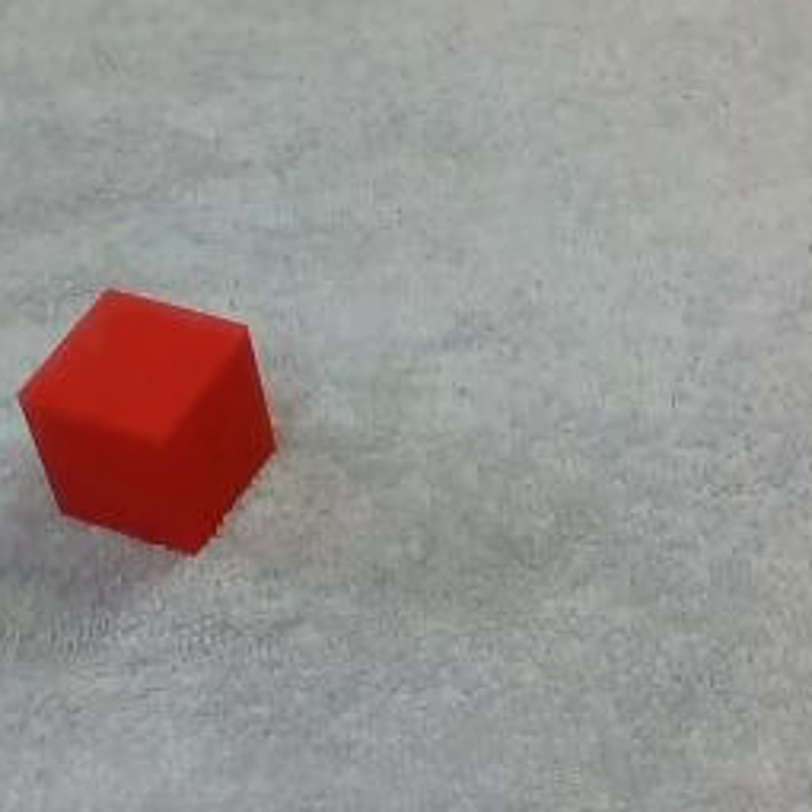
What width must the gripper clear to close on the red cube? Around 5.9 cm
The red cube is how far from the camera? Around 42.2 cm
